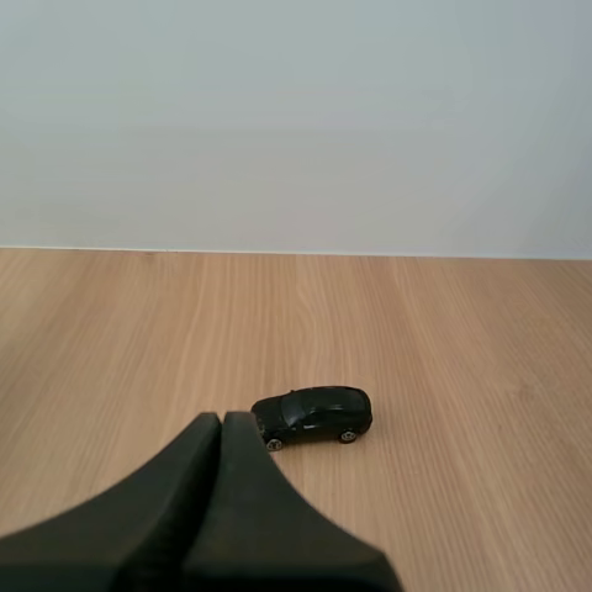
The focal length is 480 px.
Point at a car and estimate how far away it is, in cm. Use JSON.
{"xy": [312, 416], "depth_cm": 25.5}
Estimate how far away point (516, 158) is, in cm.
37.9
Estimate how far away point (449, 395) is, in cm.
29.5
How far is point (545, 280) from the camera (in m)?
0.402
